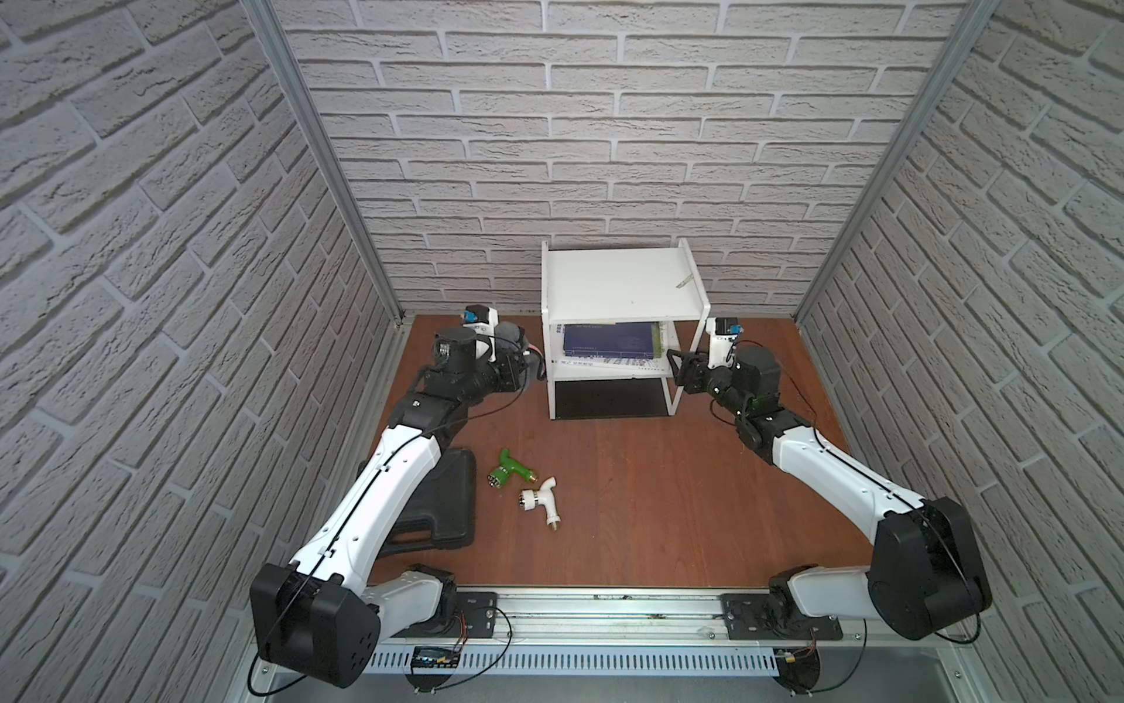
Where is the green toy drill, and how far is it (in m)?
(508, 465), 0.923 m
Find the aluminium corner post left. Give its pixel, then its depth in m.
(264, 16), 0.703 m
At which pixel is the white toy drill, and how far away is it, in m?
(545, 496), 0.871 m
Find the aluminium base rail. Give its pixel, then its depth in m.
(588, 620), 0.761 m
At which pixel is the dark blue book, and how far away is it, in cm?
(614, 341), 89.6 cm
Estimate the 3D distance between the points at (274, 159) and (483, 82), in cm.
40.3
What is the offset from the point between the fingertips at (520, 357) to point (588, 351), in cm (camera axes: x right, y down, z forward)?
12.8, -1.3, 9.2
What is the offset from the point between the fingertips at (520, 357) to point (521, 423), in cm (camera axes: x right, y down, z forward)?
-2.5, 15.7, 21.6
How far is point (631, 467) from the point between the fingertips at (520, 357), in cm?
36.9
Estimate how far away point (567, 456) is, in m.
0.955
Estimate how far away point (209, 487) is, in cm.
63.3
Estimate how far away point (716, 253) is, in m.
1.108
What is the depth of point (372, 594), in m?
0.520
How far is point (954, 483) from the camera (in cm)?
75.7
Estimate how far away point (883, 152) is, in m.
0.899
